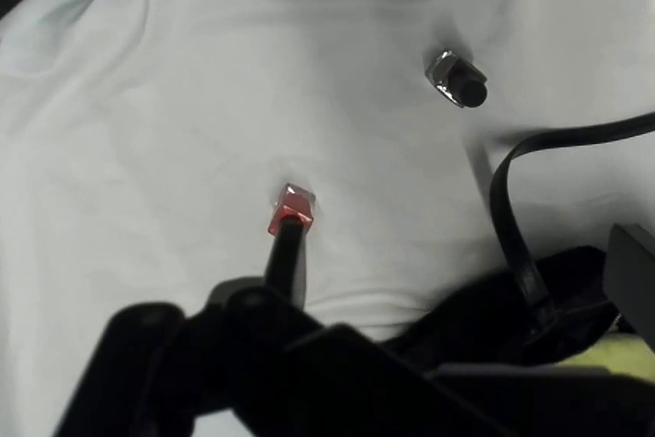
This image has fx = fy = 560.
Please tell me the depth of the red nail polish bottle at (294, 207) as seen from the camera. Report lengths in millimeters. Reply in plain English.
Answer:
From where the picture was taken, the red nail polish bottle at (294, 207) is about 445 mm away.
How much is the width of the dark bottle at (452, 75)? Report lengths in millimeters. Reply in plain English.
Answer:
The estimated width of the dark bottle at (452, 75) is 29 mm.
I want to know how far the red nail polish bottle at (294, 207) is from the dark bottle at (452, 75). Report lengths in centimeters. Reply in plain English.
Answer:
Going straight from the red nail polish bottle at (294, 207) to the dark bottle at (452, 75) covers 16.1 cm.
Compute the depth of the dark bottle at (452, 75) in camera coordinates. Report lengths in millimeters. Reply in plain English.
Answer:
The estimated depth of the dark bottle at (452, 75) from the camera is 382 mm.
